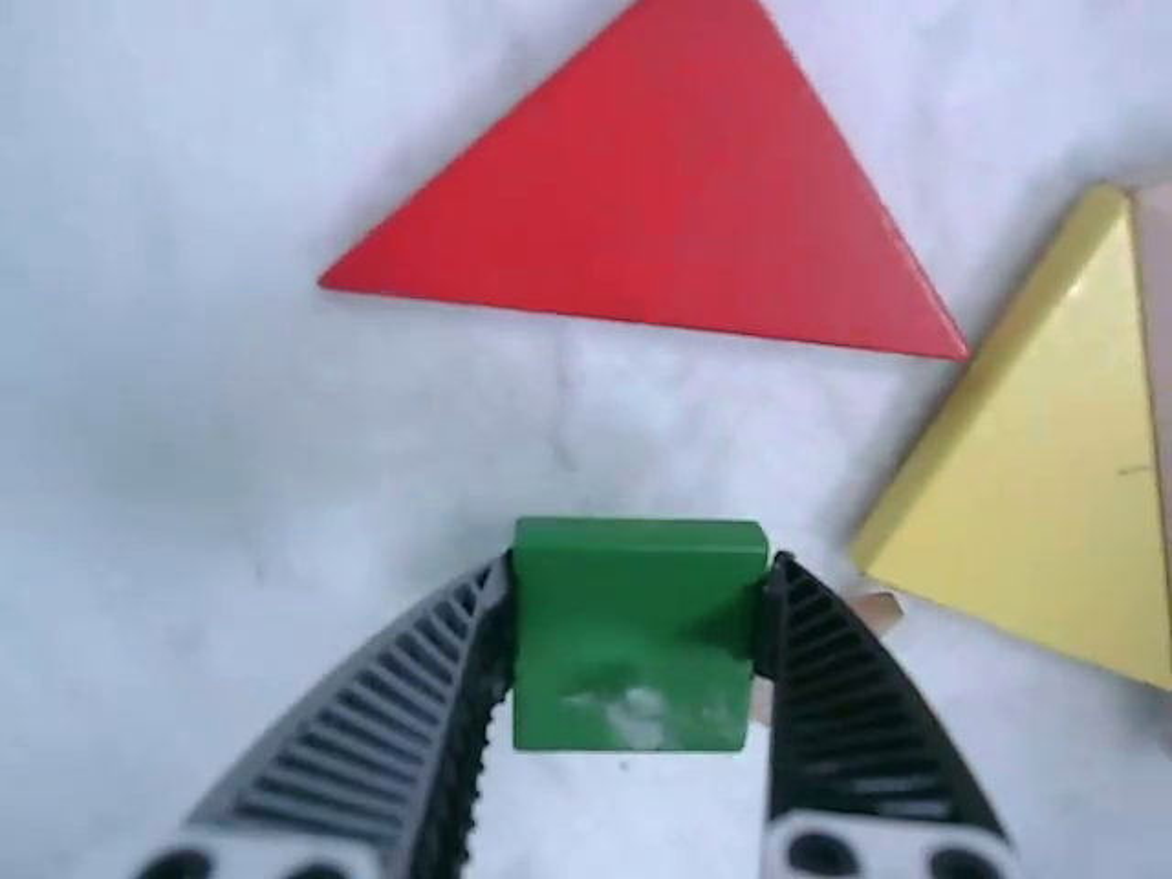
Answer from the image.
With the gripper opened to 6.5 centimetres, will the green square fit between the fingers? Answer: yes
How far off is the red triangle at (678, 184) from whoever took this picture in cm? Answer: 11.0
